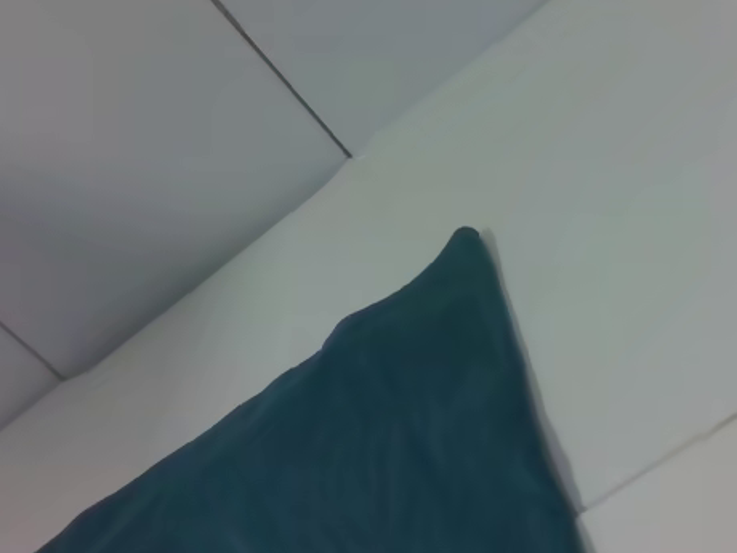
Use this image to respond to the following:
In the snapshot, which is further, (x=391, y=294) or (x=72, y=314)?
(x=72, y=314)

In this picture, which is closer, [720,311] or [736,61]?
[720,311]

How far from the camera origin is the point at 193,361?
81.2cm

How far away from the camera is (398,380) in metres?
0.539

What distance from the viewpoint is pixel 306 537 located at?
0.490 meters

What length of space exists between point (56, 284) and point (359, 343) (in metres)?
0.479

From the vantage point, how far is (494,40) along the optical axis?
0.883 meters

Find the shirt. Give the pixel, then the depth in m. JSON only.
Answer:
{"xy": [394, 462], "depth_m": 0.485}

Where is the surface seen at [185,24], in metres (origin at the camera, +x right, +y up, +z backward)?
(-0.156, 0.214, -0.828)

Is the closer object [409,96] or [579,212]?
[579,212]

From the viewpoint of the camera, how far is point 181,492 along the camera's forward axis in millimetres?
623

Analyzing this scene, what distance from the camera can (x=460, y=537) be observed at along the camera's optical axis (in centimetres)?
41.2

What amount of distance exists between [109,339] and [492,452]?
0.644 metres

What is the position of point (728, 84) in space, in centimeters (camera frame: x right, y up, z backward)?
(20.4, 10.9, -54.4)

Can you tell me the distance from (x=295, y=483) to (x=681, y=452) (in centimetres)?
23.4

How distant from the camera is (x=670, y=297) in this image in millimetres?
438

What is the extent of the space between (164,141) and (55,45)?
12.6cm

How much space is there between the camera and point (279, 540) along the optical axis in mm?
505
